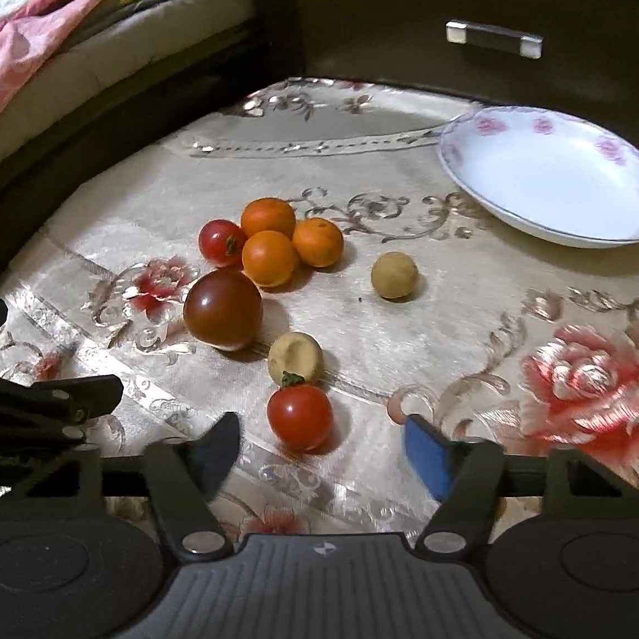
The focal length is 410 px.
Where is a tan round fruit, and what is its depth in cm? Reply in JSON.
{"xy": [296, 357], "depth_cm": 18.7}
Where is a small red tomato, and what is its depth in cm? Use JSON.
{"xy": [299, 417], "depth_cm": 16.7}
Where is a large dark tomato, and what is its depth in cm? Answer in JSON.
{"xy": [223, 308], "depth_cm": 19.2}
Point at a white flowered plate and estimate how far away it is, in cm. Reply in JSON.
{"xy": [556, 175], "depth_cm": 27.1}
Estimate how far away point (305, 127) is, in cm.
36.4
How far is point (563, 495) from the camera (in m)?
0.063
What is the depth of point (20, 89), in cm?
21.9
